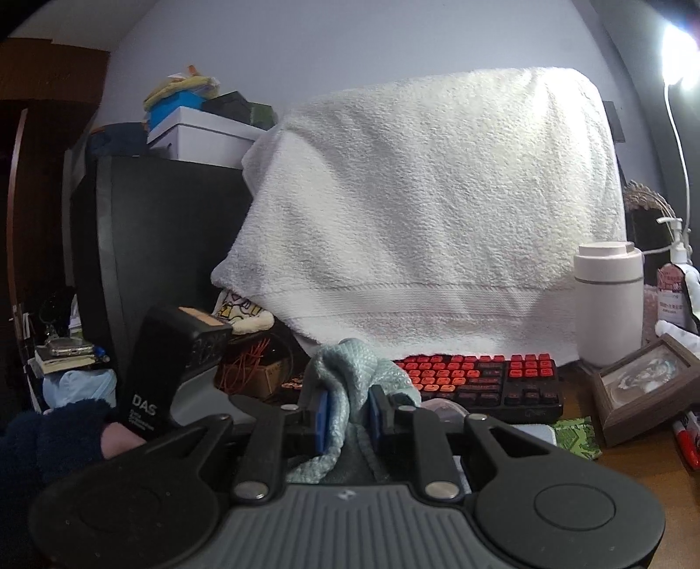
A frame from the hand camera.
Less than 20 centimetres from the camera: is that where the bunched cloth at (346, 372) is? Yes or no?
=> yes
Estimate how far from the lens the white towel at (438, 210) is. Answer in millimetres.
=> 407 millimetres
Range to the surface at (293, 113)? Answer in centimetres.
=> 45.4 centimetres
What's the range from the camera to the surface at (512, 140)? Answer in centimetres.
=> 35.0 centimetres
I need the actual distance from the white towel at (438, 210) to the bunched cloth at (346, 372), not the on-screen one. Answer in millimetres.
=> 347 millimetres
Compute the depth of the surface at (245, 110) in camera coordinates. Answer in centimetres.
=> 58.0 centimetres
